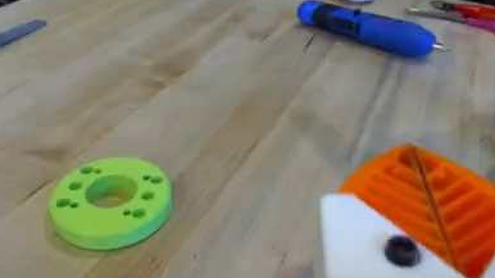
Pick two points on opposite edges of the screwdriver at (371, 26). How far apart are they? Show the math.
Actual size ≈ 4.4 cm
Opposite edges: (366, 44), (376, 14)
Size in the image = √((376 - 366)² + (44 - 14)²) = 32 px
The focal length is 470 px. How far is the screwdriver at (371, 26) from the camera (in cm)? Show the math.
Distance = focal length × actual size / size in the image = 470 × 4.4 / 32 = 64.6 cm
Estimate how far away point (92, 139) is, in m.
0.443
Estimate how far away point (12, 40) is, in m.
0.579
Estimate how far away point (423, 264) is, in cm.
10.8
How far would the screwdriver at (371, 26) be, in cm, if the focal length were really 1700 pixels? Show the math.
Distance = focal length × actual size / size in the image = 1700 × 4.4 / 32 = 233.8 cm
